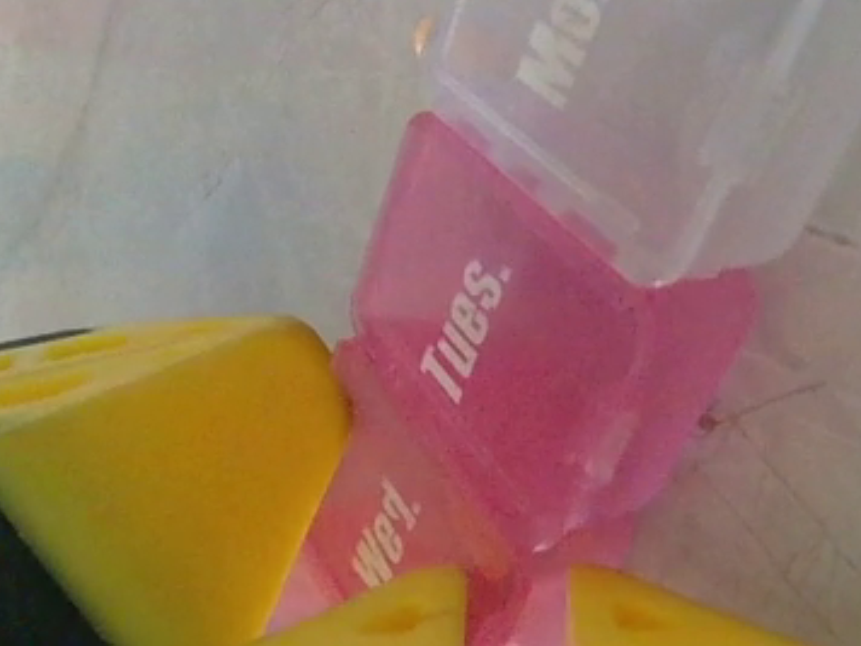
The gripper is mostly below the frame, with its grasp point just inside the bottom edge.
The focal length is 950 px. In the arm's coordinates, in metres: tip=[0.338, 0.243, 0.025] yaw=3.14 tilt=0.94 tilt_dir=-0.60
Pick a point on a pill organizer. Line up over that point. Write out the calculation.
Pill organizer: pixel (513, 320)
Spot straight below the gripper: (522, 618)
Gap right in the picture ~ -0.002 m
Gap up in the picture ~ 0.029 m
Picture right, in the arm's axes = (cos(yaw), sin(yaw)) = (cos(3.14), sin(3.14)) = (-1.000, 0.002)
Picture up, in the arm's axes = (-sin(yaw), cos(yaw)) = (-0.002, -1.000)
Move = gap right * picture right + gap up * picture up = -0.002 * (-1.000, 0.002) + 0.029 * (-0.002, -1.000) = (0.002, -0.029) m
Target = tip + move = (0.338, 0.243) + (0.002, -0.029) = (0.340, 0.214) m
Distance to move = sqrt(0.002**2 + (-0.029)**2) = 0.029 m
Lined up already (within 0.02 m)? 0.029 >= 0.02, so no
